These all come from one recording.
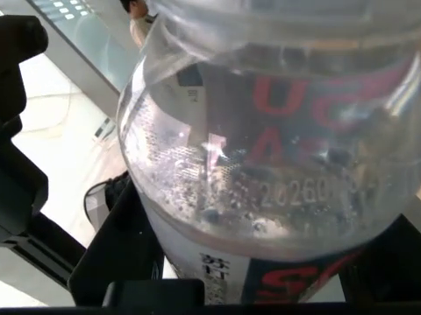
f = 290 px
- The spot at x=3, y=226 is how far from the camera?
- 24.5 centimeters
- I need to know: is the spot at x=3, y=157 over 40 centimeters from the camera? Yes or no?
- no
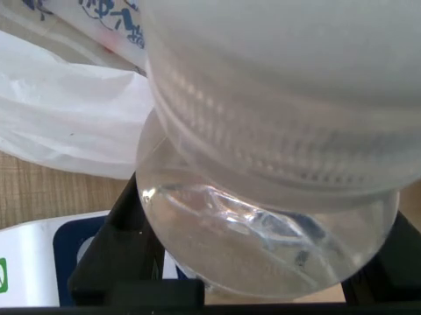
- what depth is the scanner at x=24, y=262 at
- 15.1 centimeters
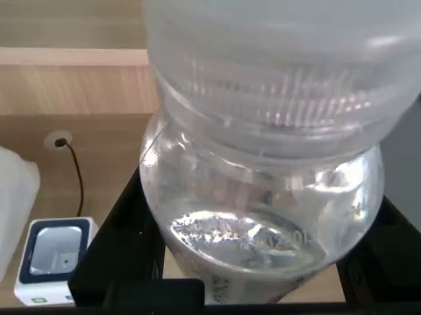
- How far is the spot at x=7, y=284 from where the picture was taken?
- 44.2 centimeters
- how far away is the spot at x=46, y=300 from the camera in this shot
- 41.0 centimeters
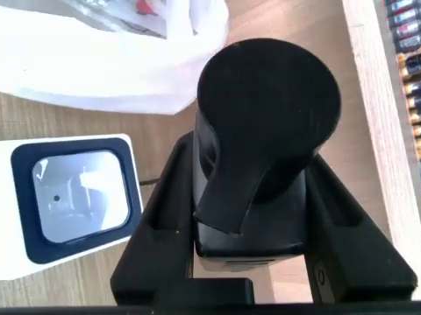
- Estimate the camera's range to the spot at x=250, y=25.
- 48.3 centimeters
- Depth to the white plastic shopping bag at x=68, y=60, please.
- 18.3 centimeters
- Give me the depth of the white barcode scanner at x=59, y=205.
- 21.7 centimeters
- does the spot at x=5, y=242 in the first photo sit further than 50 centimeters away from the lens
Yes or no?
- no
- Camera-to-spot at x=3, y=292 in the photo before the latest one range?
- 43.7 centimeters
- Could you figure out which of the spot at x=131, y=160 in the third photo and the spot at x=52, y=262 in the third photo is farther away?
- the spot at x=131, y=160 in the third photo
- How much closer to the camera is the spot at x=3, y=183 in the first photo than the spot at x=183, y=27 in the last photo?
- 11.2 centimeters
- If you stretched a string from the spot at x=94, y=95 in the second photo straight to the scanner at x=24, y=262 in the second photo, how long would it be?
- 9.8 centimeters
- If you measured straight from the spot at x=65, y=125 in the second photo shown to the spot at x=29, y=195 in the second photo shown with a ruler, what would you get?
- 9.4 centimeters
